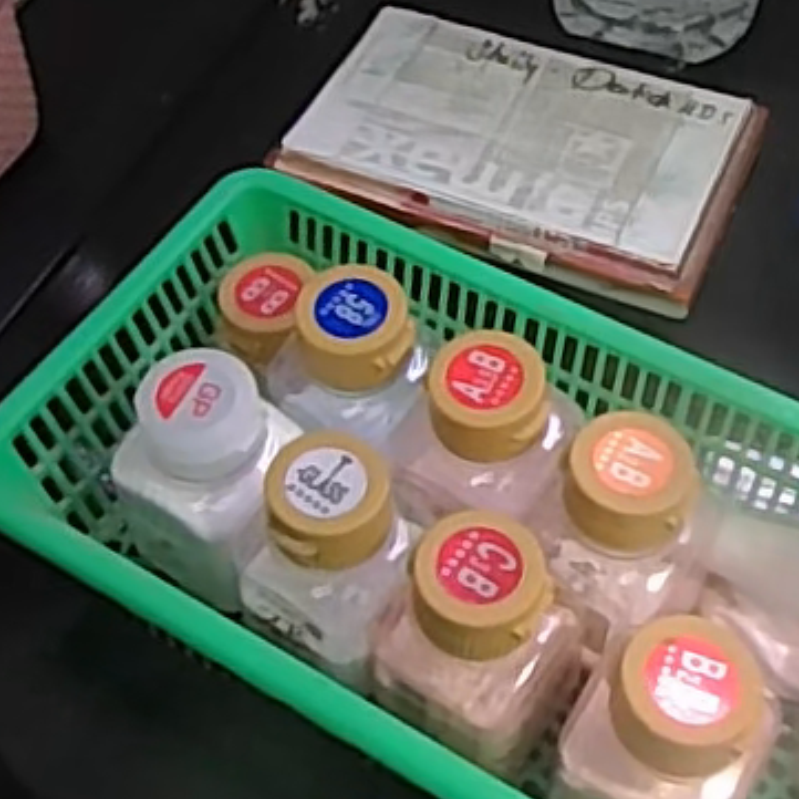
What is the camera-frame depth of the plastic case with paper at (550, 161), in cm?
43.2
